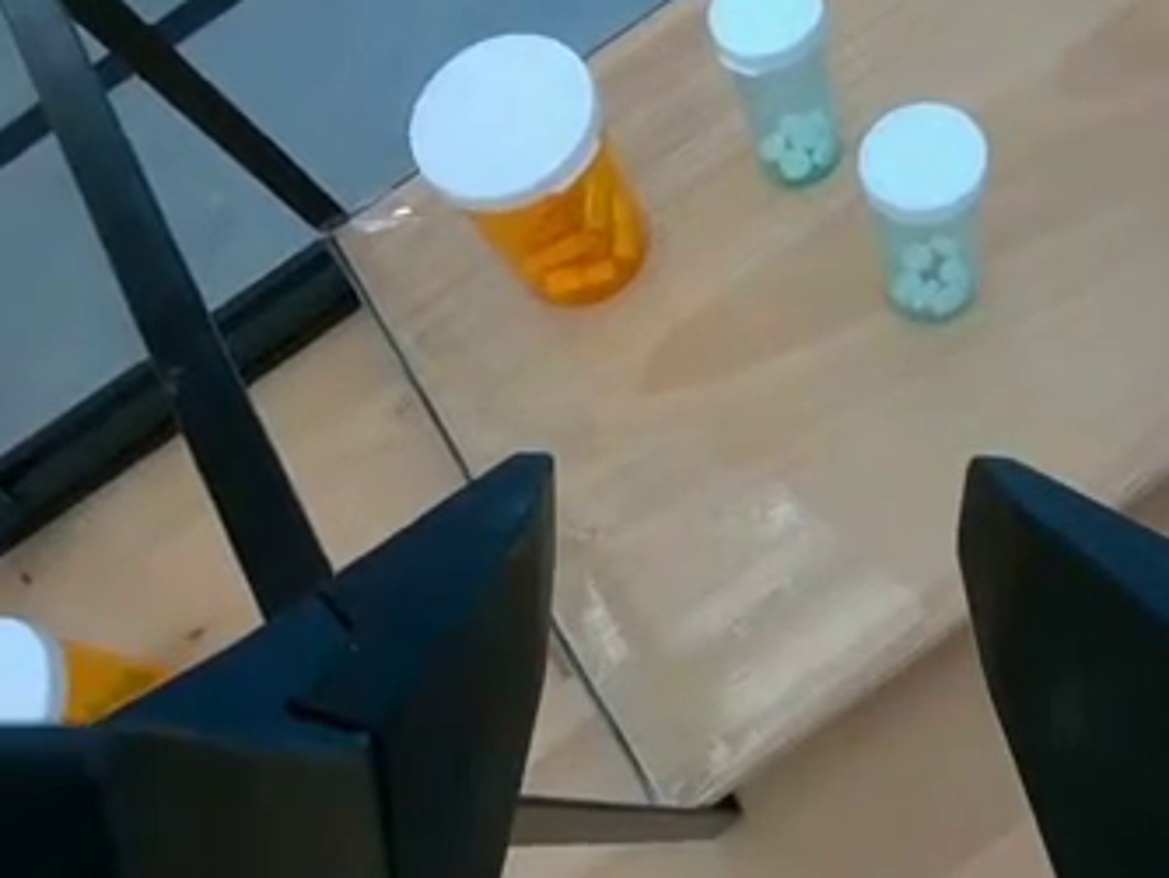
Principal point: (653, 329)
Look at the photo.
Report the vector from the camera to the orange medicine bottle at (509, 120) as three numbers in meters, with axes x forward, y left, z up. (0.262, 0.033, 0.048)
